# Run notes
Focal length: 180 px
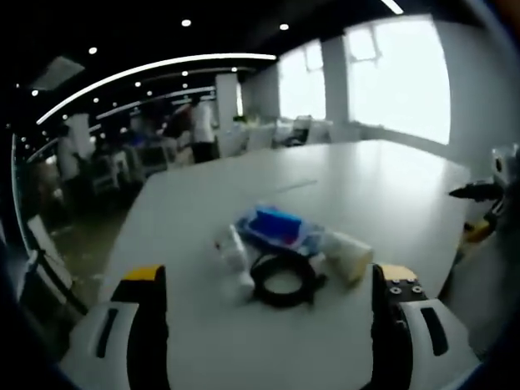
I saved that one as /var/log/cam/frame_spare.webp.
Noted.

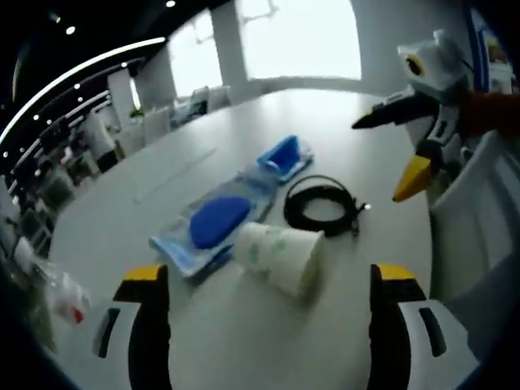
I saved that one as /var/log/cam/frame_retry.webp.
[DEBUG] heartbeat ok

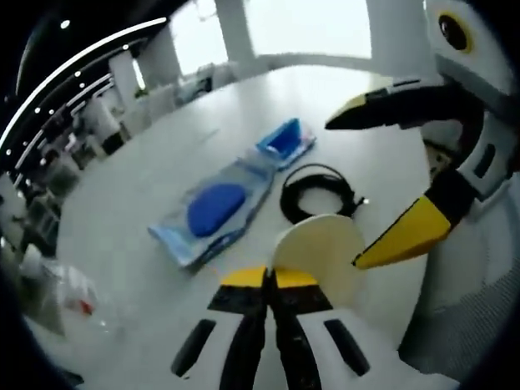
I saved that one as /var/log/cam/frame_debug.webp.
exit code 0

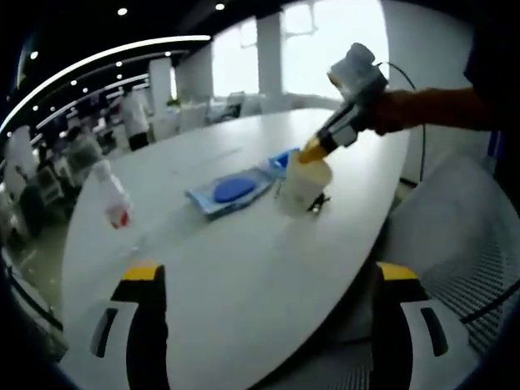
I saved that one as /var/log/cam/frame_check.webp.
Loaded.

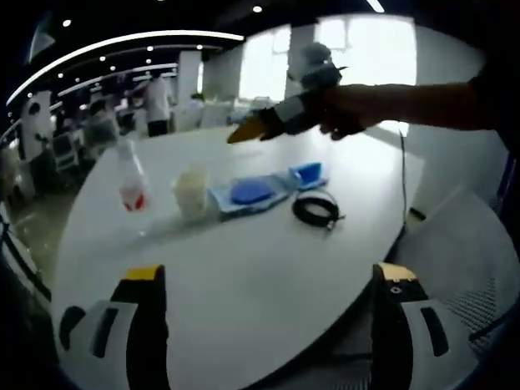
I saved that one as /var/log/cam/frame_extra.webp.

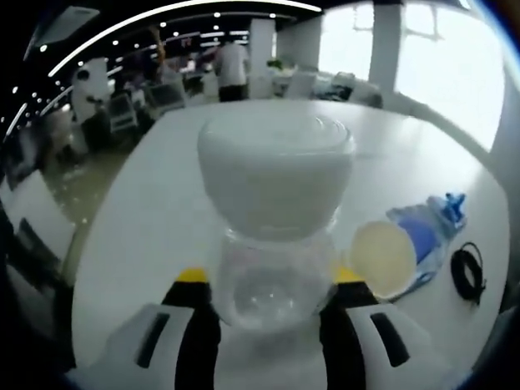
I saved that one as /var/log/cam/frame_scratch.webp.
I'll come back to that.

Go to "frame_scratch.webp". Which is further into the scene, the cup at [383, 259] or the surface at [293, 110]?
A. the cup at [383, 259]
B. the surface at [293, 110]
B
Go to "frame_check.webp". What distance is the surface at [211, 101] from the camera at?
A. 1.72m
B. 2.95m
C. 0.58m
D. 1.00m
B
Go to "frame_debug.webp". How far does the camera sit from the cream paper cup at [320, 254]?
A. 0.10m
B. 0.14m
A
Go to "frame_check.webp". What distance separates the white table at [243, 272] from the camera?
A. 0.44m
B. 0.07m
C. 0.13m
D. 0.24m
D
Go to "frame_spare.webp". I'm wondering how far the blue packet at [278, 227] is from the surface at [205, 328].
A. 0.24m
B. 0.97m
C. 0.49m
A
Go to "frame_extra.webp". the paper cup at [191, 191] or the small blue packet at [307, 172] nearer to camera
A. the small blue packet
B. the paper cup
B
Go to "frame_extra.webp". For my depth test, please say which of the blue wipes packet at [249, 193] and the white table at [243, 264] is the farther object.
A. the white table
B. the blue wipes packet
B
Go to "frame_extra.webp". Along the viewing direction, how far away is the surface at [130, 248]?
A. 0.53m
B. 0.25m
B
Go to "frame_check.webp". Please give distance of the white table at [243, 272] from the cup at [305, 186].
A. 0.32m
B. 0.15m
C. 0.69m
B
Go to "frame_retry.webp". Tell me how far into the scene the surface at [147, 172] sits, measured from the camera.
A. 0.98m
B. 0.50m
B
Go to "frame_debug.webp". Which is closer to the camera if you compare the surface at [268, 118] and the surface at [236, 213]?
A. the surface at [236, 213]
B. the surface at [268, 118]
A
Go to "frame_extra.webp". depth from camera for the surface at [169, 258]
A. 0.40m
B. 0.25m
B
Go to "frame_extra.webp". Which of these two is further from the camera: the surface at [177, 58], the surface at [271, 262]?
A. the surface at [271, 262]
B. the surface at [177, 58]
B
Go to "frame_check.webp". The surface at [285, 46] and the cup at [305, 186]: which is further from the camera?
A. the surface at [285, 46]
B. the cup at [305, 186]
A
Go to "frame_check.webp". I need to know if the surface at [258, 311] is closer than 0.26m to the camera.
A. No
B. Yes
B
